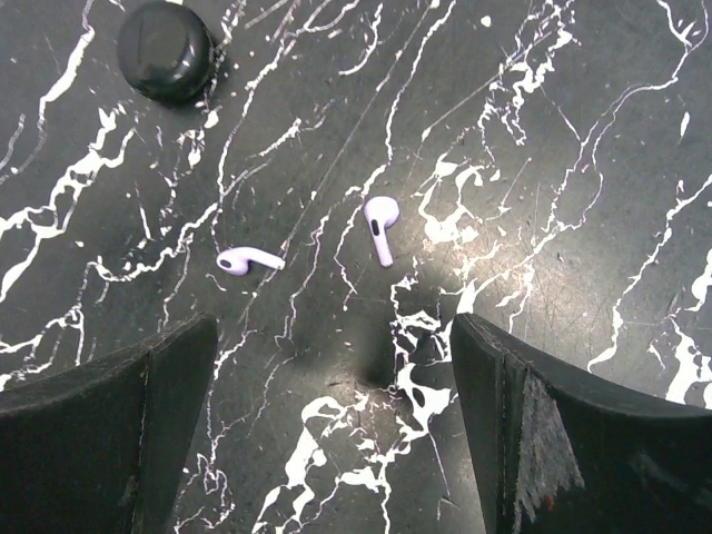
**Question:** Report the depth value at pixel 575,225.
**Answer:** 0.203 meters.

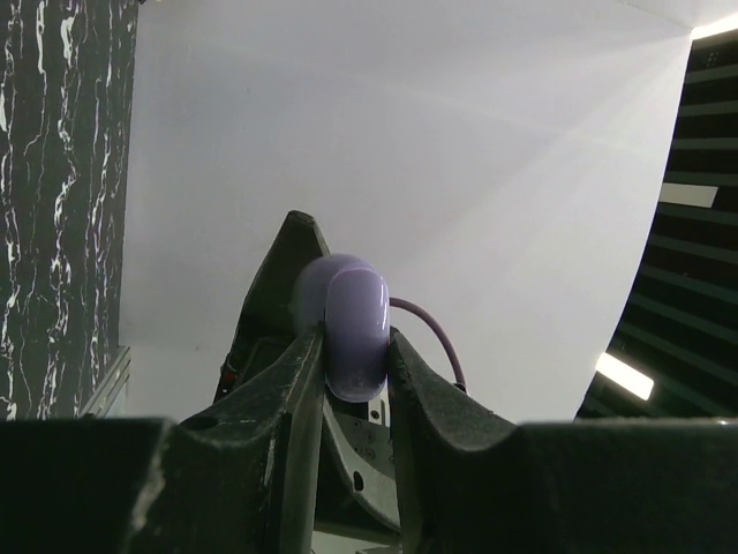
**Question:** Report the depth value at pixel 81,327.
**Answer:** 0.524 meters.

